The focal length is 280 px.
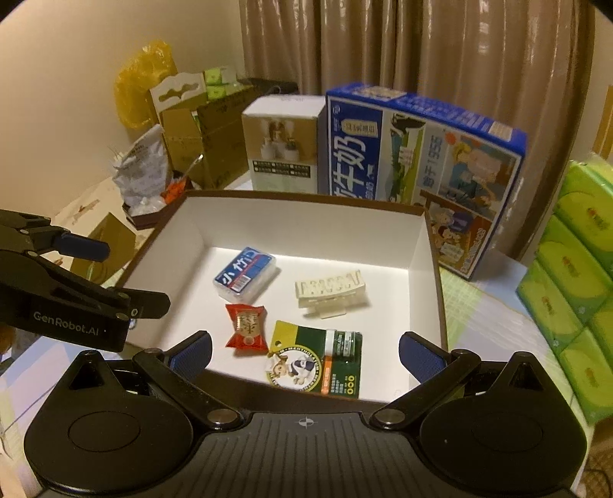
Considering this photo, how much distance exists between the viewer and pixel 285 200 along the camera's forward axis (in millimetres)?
368

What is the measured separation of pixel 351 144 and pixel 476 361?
1.222ft

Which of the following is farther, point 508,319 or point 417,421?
point 508,319

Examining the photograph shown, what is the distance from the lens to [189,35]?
3.742 feet

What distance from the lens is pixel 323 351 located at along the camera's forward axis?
0.33m

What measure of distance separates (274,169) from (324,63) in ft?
3.53

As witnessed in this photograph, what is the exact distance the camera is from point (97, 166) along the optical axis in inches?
48.62

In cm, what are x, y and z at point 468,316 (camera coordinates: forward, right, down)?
(35.1, 23.1, 7.2)

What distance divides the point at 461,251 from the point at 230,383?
0.35 m

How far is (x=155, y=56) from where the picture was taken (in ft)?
3.33

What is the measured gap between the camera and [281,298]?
0.39 m

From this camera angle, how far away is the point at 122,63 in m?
0.98

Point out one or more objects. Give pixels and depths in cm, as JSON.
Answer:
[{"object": "box", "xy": [306, 226], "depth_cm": 39.2}]

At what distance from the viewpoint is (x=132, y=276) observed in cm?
29.3

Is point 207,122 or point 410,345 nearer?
point 410,345

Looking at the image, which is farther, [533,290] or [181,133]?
[181,133]

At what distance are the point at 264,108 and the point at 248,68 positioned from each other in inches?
57.41

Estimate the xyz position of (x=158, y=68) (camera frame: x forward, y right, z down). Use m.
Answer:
(1.041, -0.729, -0.981)
